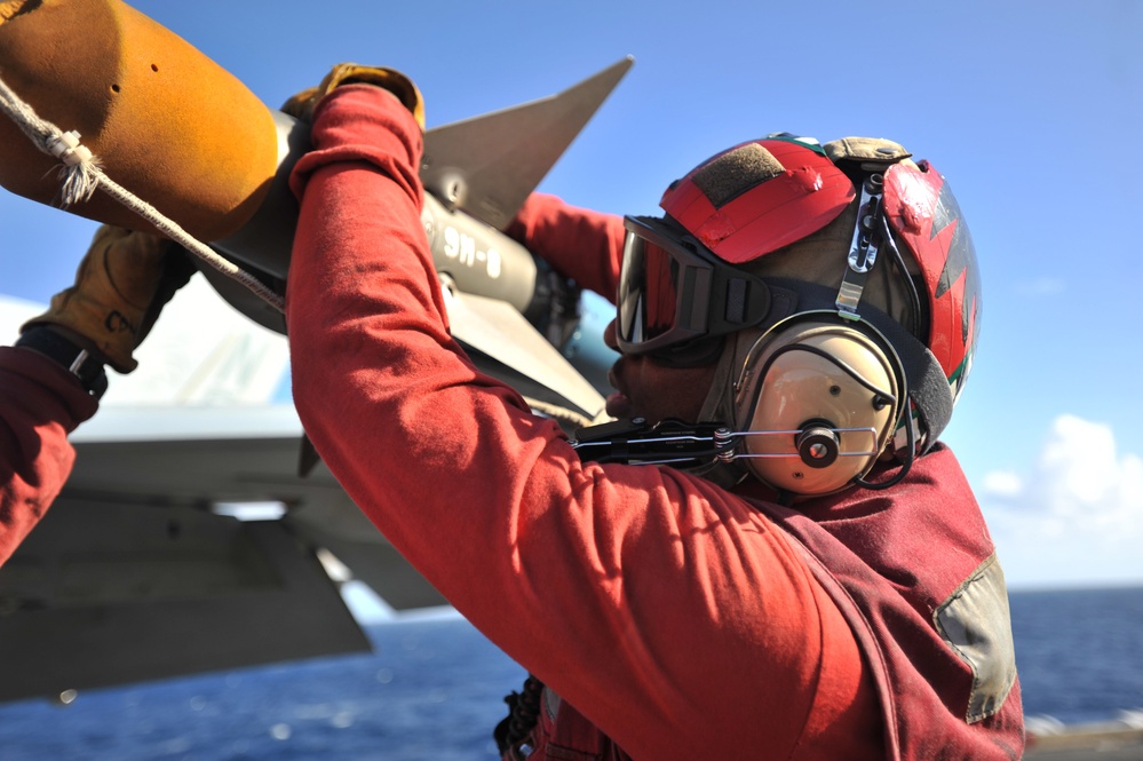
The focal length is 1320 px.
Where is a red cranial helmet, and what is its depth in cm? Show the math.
Location: (812, 299)
Opposite edges: (672, 185), (950, 412)
Span in pixels = sqrt((950 - 672)^2 + (412 - 185)^2) = 359 px
True span: about 25.4 cm
Depth = focal length * true span / span in pixels = 1320 * 25.4 / 359 = 93.4 cm
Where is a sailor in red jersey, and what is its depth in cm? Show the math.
Location: (705, 548)
Opposite edges: (293, 188), (1014, 668)
Span in pixels = sqrt((1014 - 293)^2 + (668 - 188)^2) = 866 px
True span: about 55.4 cm
Depth = focal length * true span / span in pixels = 1320 * 55.4 / 866 = 84.4 cm
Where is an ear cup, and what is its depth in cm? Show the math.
Location: (815, 405)
Opposite edges: (776, 488), (854, 327)
Span in pixels = sqrt((854 - 776)^2 + (488 - 327)^2) = 179 px
True span: about 11.8 cm
Depth = focal length * true span / span in pixels = 1320 * 11.8 / 179 = 87.0 cm
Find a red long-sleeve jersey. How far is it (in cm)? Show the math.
Location: (534, 512)
Opposite edges: (292, 177), (795, 754)
Span in pixels = sqrt((795 - 292)^2 + (754 - 177)^2) = 765 px
True span: about 45.9 cm
Depth = focal length * true span / span in pixels = 1320 * 45.9 / 765 = 79.2 cm
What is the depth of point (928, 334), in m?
0.933
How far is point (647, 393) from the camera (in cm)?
101.7
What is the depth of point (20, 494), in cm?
103.4
